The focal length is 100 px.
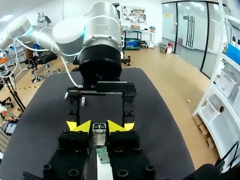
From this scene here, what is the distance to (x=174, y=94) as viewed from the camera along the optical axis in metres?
1.608

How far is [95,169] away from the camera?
0.215 meters

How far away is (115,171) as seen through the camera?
0.164ft

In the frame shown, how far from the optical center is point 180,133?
0.307 metres

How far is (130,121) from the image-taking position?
0.175 m

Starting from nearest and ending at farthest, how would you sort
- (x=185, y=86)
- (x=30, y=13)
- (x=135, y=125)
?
1. (x=135, y=125)
2. (x=185, y=86)
3. (x=30, y=13)

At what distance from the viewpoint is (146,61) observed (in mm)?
2686

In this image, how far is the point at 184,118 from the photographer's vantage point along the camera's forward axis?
1.210 m

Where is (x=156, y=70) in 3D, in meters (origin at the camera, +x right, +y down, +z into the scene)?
(0.890, -0.457, 2.306)

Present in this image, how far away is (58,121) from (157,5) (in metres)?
4.923

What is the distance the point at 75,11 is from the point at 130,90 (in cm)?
411.6

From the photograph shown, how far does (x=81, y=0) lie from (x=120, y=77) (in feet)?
12.905

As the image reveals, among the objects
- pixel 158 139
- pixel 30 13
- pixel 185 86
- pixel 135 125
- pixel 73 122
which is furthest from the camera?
pixel 30 13

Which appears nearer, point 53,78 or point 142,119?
point 142,119

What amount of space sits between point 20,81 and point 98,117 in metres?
3.248

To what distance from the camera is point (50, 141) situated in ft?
0.845

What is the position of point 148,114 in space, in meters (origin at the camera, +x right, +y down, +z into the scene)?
(0.113, 0.095, 0.387)

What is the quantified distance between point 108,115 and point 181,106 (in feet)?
4.743

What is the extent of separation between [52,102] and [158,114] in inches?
18.58

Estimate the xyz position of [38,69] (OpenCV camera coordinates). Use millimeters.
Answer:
(-2541, -624, 2410)

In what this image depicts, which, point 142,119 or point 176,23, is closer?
point 142,119

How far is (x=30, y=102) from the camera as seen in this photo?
389mm

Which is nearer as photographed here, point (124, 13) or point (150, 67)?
point (150, 67)
